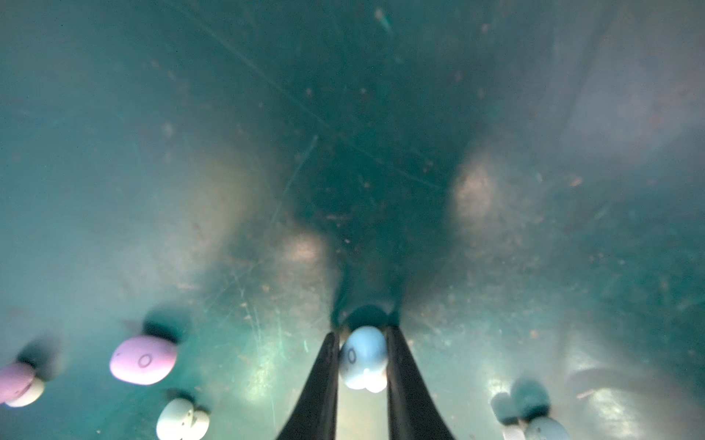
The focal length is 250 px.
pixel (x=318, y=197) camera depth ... 0.068 meters
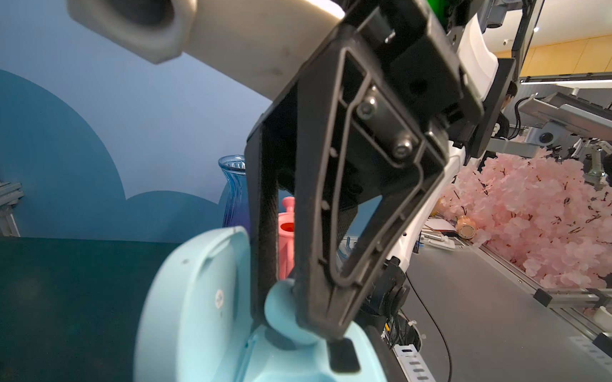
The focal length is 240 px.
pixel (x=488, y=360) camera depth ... 0.395 meters
